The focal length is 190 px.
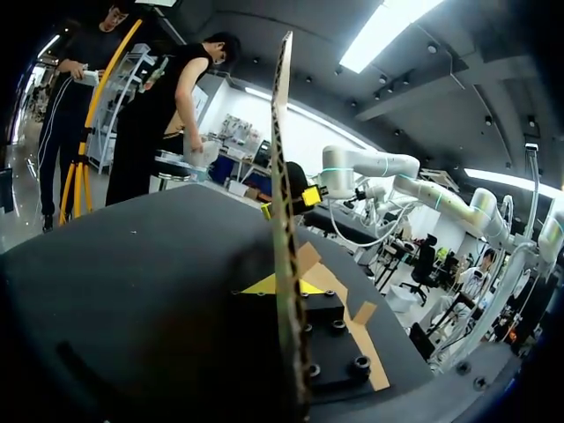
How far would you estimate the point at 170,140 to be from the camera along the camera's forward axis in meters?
1.191

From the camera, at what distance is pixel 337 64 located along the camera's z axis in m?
2.683

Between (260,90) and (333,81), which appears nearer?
(333,81)

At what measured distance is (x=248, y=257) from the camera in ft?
1.179

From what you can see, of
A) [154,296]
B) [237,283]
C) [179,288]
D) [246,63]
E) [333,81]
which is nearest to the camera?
[154,296]

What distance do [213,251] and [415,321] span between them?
2731 millimetres

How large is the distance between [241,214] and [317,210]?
97.4 cm

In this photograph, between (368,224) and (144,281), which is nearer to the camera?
(144,281)

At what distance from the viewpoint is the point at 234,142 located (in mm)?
4538

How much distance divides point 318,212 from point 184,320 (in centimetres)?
129.7

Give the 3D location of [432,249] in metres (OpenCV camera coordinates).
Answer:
(2.392, 0.690, 2.233)

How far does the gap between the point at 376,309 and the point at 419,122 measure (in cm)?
452.3

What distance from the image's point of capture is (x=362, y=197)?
1512 mm

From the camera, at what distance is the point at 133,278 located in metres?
0.164

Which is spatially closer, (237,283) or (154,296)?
(154,296)

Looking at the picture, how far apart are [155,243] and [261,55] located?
469.7 cm

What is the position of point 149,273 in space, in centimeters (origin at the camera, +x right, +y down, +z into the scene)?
(-17.9, 8.9, 19.0)

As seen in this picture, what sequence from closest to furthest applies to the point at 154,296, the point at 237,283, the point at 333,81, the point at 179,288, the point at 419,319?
1. the point at 154,296
2. the point at 179,288
3. the point at 237,283
4. the point at 419,319
5. the point at 333,81

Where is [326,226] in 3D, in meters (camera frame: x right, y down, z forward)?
(0.324, 0.150, 1.375)

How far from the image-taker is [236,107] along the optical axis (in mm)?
4393

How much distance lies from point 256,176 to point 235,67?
3051mm

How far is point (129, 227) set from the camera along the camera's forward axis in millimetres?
242

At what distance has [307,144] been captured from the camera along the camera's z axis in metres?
4.722
